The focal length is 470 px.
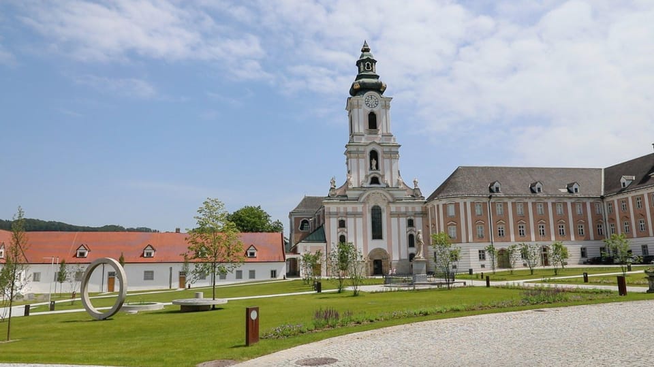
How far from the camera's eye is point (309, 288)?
38.8 m

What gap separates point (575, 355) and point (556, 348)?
0.89 m

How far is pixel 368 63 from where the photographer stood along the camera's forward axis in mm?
68000

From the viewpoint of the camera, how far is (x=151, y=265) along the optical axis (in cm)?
5238

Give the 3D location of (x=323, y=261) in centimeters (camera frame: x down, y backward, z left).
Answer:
(954, -5747, 37)

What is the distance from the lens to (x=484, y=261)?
56.9 meters

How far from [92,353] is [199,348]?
2.90 m

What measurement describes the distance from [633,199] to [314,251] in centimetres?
3887

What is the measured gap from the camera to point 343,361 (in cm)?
1062

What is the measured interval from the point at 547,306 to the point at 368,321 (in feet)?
25.9

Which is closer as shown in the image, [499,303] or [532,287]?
[499,303]

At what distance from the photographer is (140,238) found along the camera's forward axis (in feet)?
181

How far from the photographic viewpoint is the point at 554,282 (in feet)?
106

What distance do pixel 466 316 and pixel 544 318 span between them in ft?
8.53

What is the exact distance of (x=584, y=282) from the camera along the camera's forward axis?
31.6 m

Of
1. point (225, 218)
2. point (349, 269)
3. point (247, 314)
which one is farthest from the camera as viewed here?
point (349, 269)

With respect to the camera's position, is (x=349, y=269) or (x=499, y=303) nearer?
(x=499, y=303)

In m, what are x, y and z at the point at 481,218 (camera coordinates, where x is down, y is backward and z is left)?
(4.38, -58.34, -19.15)

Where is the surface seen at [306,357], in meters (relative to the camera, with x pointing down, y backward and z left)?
(4.11, -11.12, 0.49)

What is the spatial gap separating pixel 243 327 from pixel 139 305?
1132 centimetres

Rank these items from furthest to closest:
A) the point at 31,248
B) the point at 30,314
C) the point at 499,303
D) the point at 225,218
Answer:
the point at 31,248
the point at 225,218
the point at 30,314
the point at 499,303

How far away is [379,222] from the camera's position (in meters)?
61.7

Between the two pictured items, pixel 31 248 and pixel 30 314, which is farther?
pixel 31 248
